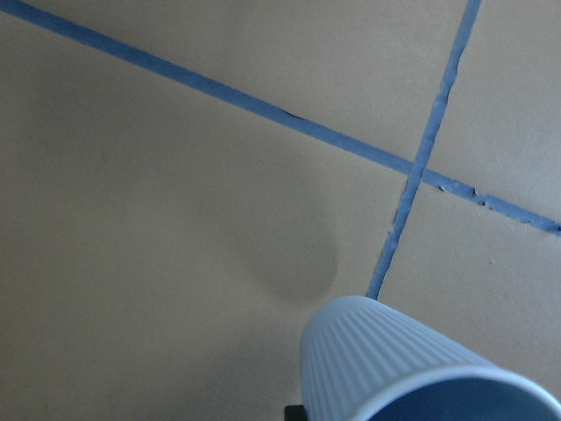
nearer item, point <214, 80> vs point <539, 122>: Point <214, 80>
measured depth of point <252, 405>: 11 inches
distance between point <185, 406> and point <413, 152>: 9 inches
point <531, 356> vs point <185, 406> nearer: Point <185, 406>
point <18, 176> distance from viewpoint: 10 inches
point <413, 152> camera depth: 11 inches
